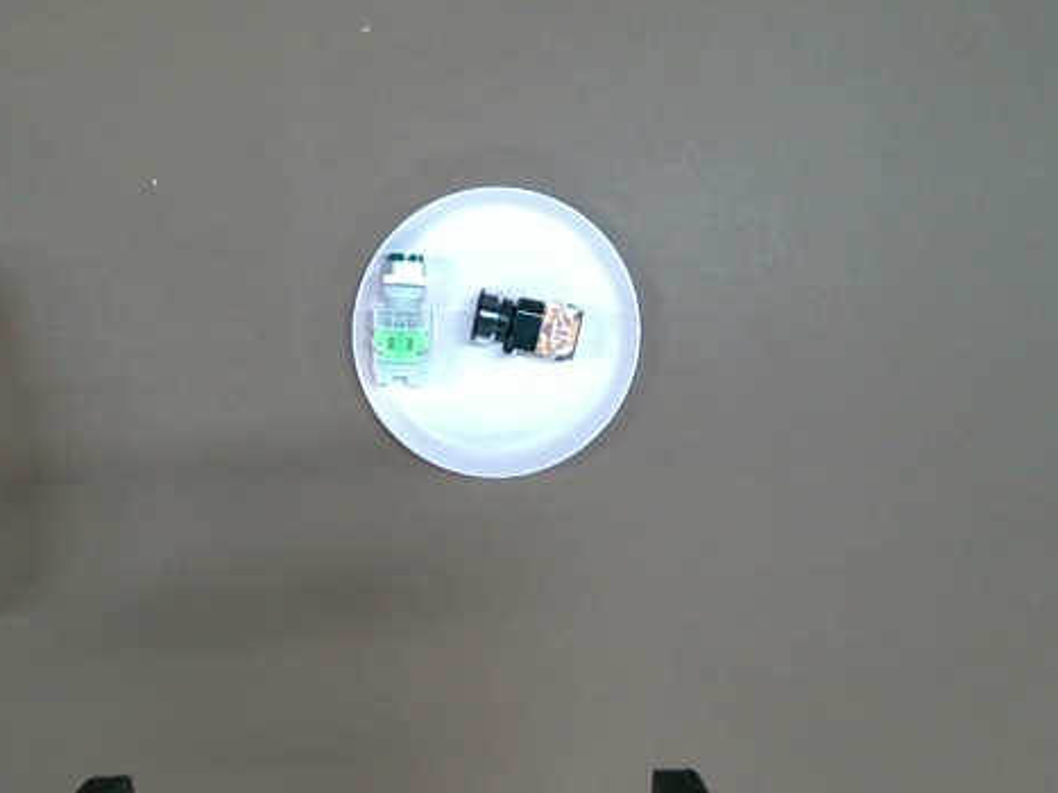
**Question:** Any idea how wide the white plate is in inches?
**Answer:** 7.3

